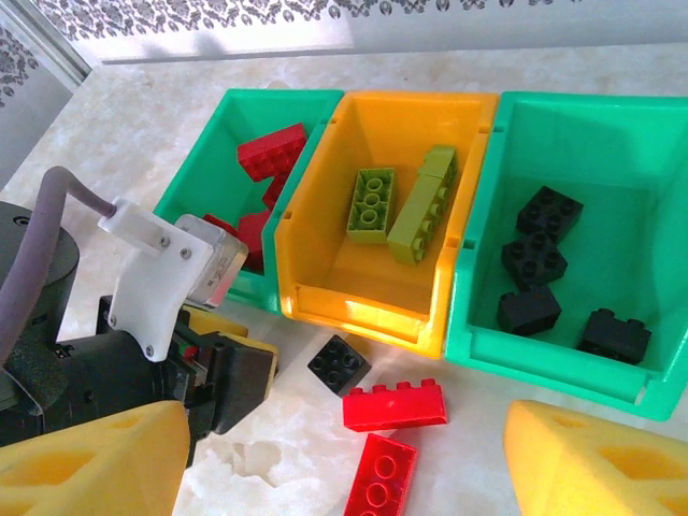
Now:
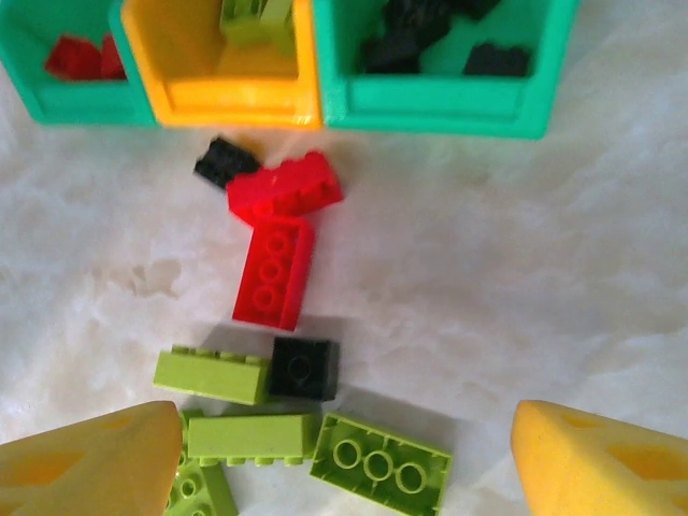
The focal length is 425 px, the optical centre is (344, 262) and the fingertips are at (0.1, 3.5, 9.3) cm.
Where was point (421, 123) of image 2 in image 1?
[539, 381]
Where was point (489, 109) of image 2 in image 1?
[610, 386]
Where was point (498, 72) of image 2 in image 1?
[617, 345]
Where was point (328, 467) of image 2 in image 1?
out of view
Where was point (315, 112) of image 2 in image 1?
[437, 347]
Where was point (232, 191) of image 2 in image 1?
[349, 404]
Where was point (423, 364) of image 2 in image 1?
out of view
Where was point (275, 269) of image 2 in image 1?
[383, 495]
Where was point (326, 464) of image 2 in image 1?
out of view
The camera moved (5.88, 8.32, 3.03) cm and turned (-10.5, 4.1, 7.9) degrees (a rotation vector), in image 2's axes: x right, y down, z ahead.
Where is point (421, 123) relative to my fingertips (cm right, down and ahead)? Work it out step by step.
Same point in image 1: (539, 381)
Lens distortion: small
Corrected for the turn = (539, 381) rotated by (10.5, -4.1, -7.9) degrees = (507, 274)
Parallax in y = 274 - 123 = 151 px
Pixels from centre = 274 - 262 = 12 px
Depth = (focal length × move down - pixels from centre × move ahead) / parallax = (425 × 8.32 - 12 × 3.03) / 151 = (3536 - 36.36) / 151 = 3499.64 / 151 = 23.2 cm
Right of the camera = (x - centre x) × depth / focal length = (421 - 344) × 23.2 / 425 = 4.2 cm
Down from the camera = (y - centre y) × depth / focal length = (123 - 262) × 23.2 / 425 = -7.6 cm
From the fingertips = (right, down, depth) - fingertips = (4.2, -7.6, 23.2) - (0.1, 3.5, 9.3) = (4.1, -11.1, 13.9) cm
Would closing now pinch that exact spot? no
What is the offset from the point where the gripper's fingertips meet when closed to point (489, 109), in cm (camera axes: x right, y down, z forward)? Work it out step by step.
Same point in image 1: (610, 386)
Lens distortion: small
Corrected for the turn = (610, 386) rotated by (10.5, -4.1, -7.9) degrees = (571, 269)
Parallax in y = 269 - 109 = 160 px
Pixels from centre = 269 - 262 = 7 px
Depth = (focal length × move down - pixels from centre × move ahead) / parallax = (425 × 8.32 - 7 × 3.03) / 160 = (3536 - 21.21) / 160 = 3514.79 / 160 = 22.0 cm
Right of the camera = (x - centre x) × depth / focal length = (489 - 344) × 22.0 / 425 = 7.5 cm
Down from the camera = (y - centre y) × depth / focal length = (109 - 262) × 22.0 / 425 = -7.9 cm
From the fingertips = (right, down, depth) - fingertips = (7.5, -7.9, 22.0) - (0.1, 3.5, 9.3) = (7.4, -11.4, 12.7) cm
Would closing now pinch that exact spot? no
